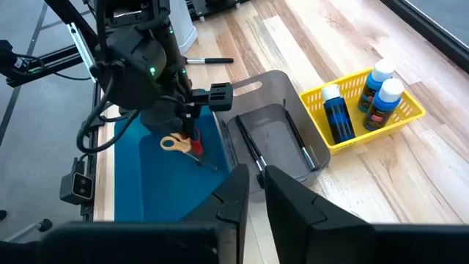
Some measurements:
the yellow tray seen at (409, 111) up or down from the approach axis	down
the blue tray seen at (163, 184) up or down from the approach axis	down
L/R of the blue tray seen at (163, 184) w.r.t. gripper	left
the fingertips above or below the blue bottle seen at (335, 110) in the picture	below
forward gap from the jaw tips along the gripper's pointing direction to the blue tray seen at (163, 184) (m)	0.279
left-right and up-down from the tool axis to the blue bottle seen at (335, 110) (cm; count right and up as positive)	(+15.1, -4.3)
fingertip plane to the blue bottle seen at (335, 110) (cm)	27.2
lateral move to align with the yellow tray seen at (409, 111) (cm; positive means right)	+26.0
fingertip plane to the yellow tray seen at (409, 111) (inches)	10.2
